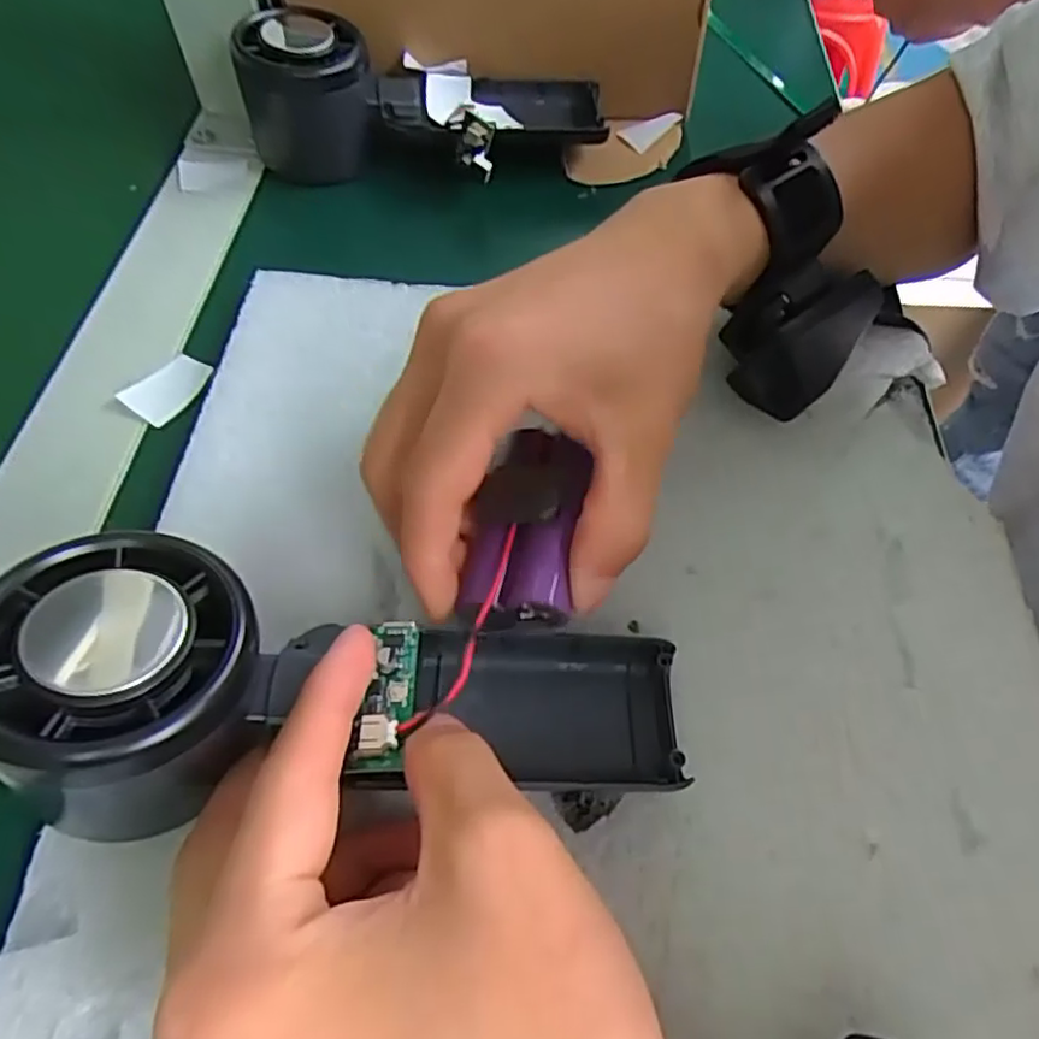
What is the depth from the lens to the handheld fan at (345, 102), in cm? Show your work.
Edges: (242, 97), (598, 97)
Physical size parallel to the image plane ≈ 16.4 cm
Size in the image = 598 - 242 = 356 px
Focal length ≈ 750 px
Distance = focal length · physical size / size in the image = 750 · 16.4 / 356 = 34.6 cm
